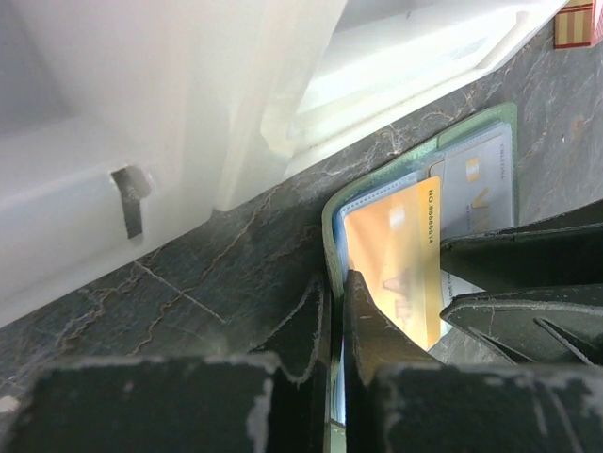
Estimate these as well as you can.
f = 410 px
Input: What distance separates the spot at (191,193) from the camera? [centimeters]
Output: 7.1
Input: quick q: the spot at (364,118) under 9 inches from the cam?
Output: Yes.
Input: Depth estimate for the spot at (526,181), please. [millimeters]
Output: 240
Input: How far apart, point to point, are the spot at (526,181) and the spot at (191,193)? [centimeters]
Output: 23.3
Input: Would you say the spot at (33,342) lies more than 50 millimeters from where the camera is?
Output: Yes.
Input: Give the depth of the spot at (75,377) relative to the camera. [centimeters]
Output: 3.5
